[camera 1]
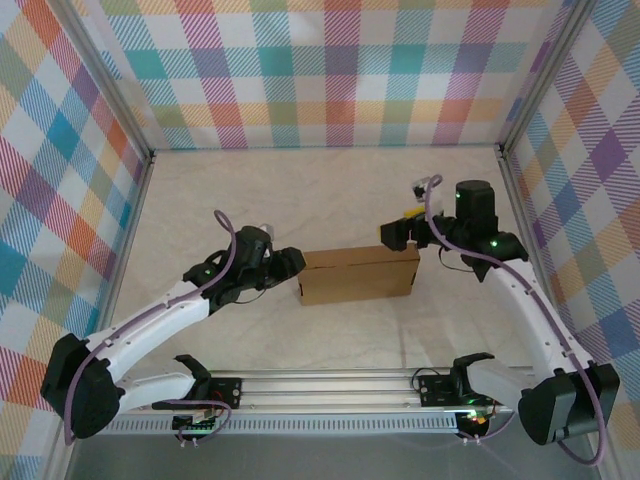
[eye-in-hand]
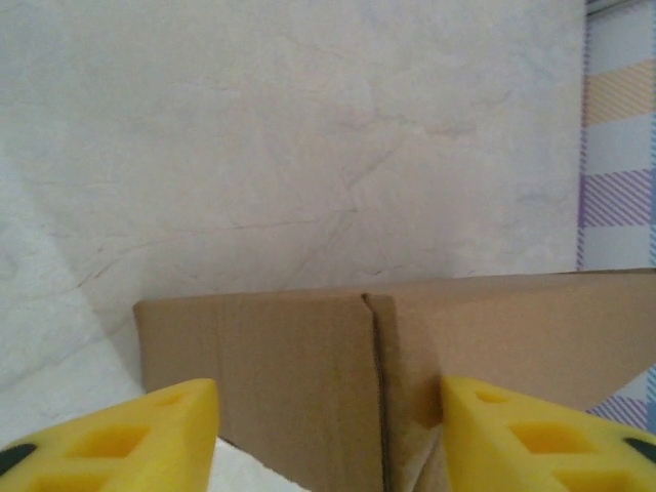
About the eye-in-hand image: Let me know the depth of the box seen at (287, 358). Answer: Maybe 0.102 metres.
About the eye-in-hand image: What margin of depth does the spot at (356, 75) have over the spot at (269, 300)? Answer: Around 0.174 metres, I think.
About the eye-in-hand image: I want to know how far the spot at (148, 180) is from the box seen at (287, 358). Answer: Looks like 0.137 metres.
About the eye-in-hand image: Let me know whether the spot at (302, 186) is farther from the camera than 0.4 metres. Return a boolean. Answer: False
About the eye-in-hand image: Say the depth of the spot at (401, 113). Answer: 0.312 metres from the camera.
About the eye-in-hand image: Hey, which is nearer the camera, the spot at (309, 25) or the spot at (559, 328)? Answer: That would be the spot at (559, 328).
